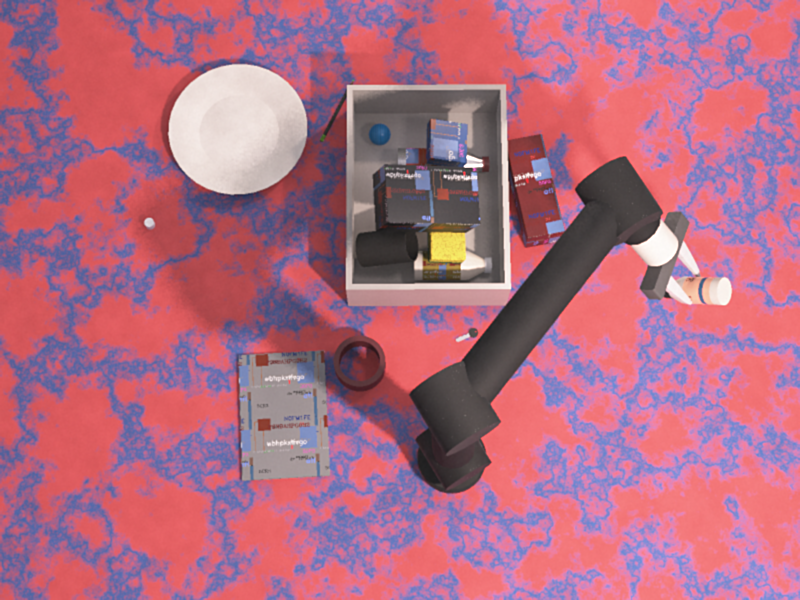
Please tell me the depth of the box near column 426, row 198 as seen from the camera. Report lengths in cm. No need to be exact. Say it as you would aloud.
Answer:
two hundred sixty-six centimetres
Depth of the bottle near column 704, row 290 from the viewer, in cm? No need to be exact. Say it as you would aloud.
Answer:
two hundred forty-four centimetres
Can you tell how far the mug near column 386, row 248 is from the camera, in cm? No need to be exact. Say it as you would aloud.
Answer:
two hundred seventy-three centimetres
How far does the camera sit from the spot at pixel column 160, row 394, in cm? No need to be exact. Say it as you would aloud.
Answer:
two hundred seventy-six centimetres
